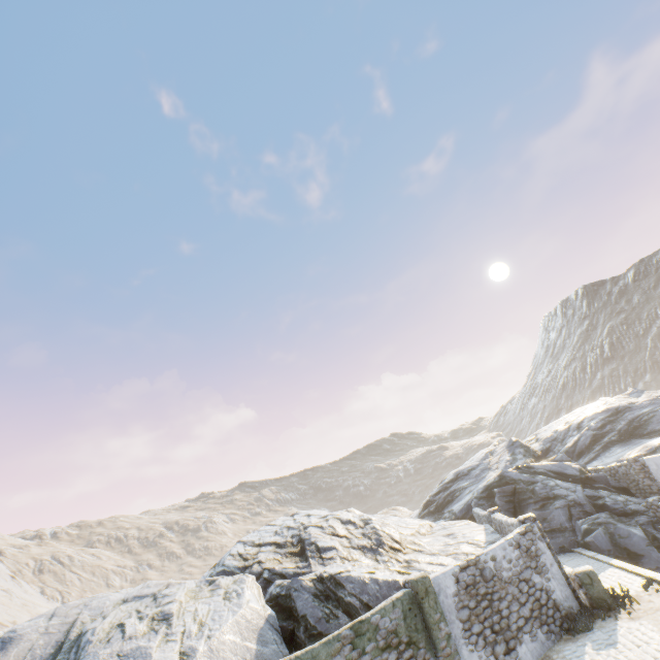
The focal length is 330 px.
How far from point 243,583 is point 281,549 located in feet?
19.7

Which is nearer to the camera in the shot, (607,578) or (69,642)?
(69,642)

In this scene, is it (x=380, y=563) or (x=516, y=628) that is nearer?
(x=516, y=628)

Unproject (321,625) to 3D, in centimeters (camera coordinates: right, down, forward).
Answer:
(-29, 971, 1084)

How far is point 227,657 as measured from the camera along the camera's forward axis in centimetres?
939

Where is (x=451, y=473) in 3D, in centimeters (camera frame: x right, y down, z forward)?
(1221, 1449, 3325)

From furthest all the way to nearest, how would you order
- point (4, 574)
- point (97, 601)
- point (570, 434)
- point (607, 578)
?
point (4, 574) → point (570, 434) → point (607, 578) → point (97, 601)

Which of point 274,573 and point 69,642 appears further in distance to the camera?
point 274,573

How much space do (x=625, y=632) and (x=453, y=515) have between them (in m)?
16.6

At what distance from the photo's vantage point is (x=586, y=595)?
38.3 feet

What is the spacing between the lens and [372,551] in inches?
671

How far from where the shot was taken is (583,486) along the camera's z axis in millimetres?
20688

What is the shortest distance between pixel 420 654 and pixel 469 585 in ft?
8.71

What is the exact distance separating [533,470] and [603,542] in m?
5.69

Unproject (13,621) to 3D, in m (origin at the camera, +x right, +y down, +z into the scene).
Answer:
(-26.12, 24.07, 27.27)

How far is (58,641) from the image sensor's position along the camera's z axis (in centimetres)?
1070

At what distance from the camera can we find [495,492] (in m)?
22.5

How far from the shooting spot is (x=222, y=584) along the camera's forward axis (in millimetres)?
12570

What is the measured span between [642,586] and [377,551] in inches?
408

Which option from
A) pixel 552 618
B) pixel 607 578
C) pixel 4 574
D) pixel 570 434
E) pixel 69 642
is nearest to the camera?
pixel 69 642

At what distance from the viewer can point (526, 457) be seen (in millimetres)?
28125

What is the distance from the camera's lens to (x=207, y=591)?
1221 centimetres

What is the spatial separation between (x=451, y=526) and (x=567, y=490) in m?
7.63
